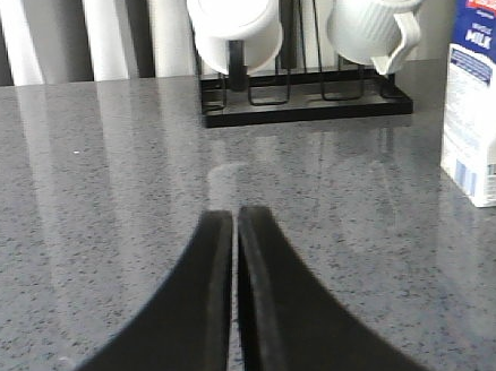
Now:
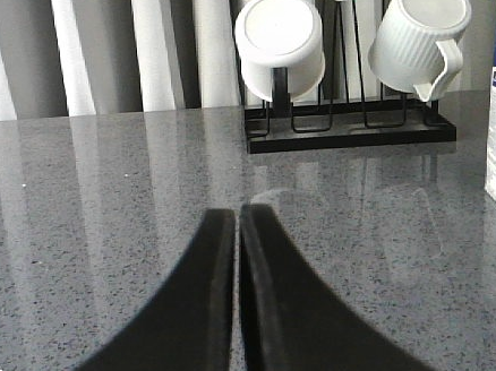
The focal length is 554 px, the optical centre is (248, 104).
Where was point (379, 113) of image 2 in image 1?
[337, 84]
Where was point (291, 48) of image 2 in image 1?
[247, 19]
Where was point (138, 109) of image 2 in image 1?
[88, 77]
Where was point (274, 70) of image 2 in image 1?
[230, 43]
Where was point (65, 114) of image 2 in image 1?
[9, 84]
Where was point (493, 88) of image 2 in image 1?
[450, 65]
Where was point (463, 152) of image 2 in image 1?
[419, 125]
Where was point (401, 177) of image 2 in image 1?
[358, 152]
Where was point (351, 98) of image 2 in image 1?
[309, 68]
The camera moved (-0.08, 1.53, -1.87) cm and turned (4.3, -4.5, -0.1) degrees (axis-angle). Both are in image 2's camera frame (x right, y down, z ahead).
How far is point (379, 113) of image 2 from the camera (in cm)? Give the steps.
Match in image 1: (337, 84)
Lens distortion: small
Without the rotation = (337, 84) rotated by (-4.3, 4.5, 0.1) degrees = (382, 126)
Shift in y = 126 − 113 = 13 px
Pixels from centre = 126 − 104 = 22 px
Depth = (focal length × move down − pixels from centre × move ahead) ÷ shift = (554 × 1.53 − 22 × (-1.87)) ÷ 13 = (847.62 − (-41.14)) ÷ 13 = 888.76 ÷ 13 = 68.4 cm
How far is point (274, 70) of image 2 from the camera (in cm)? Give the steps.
Match in image 1: (230, 43)
Lens distortion: small
Without the rotation = (230, 43) rotated by (-4.3, 4.5, 0.1) degrees = (274, 85)
Shift in y = 85 − 70 = 15 px
Pixels from centre = 85 − 104 = -19 px
Depth = (focal length × move down − pixels from centre × move ahead) ÷ shift = (554 × 1.53 − (-19) × (-1.87)) ÷ 15 = (847.62 − 35.53) ÷ 15 = 812.09 ÷ 15 = 54.1 cm
